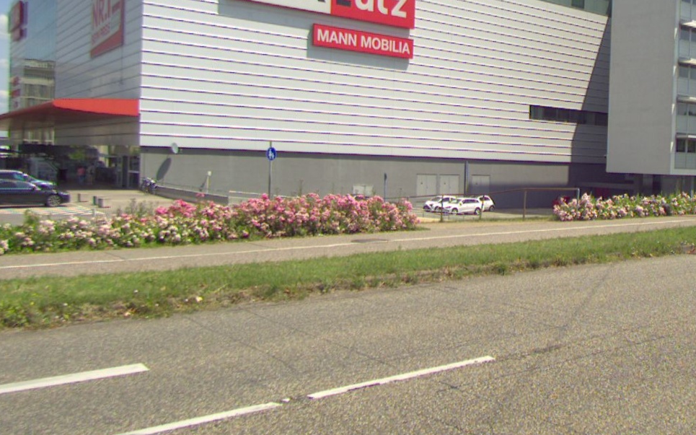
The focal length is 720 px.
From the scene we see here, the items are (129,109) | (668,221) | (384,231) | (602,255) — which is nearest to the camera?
(602,255)

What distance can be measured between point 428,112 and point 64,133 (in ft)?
126

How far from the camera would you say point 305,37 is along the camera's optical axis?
6143cm

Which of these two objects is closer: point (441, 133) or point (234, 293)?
point (234, 293)

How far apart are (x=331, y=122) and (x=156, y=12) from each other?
16.4 metres

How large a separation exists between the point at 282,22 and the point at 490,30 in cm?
2296

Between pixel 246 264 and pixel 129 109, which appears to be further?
pixel 129 109

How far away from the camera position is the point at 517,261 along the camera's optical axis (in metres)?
10.8

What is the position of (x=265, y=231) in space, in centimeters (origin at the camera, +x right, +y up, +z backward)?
(-157, -26, -1445)

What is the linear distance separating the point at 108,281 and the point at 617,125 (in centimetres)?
6617

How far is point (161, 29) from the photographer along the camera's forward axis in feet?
182

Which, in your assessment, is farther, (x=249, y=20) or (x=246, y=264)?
(x=249, y=20)

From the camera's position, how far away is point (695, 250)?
13.0 metres

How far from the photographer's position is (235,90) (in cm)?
5876

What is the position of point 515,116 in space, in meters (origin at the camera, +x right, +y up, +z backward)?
(17.73, 10.27, -74.07)

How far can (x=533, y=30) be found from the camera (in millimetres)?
74532

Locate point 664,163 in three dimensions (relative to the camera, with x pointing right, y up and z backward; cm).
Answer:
(2918, 473, -6269)

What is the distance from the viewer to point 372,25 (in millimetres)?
64589

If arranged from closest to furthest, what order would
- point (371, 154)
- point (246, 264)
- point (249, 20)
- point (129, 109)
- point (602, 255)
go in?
point (246, 264), point (602, 255), point (129, 109), point (249, 20), point (371, 154)

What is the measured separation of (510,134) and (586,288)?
6727cm

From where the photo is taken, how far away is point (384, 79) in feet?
215

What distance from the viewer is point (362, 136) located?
64.9 meters

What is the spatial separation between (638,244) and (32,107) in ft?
183
